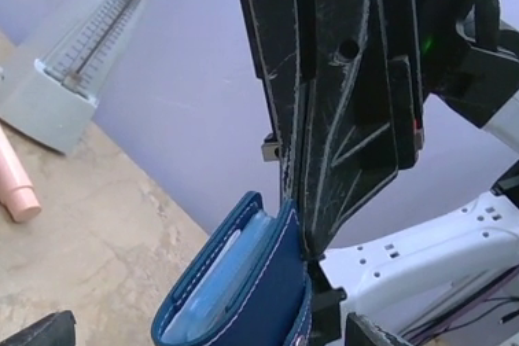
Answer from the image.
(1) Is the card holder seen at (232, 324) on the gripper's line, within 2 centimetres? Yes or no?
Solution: Yes.
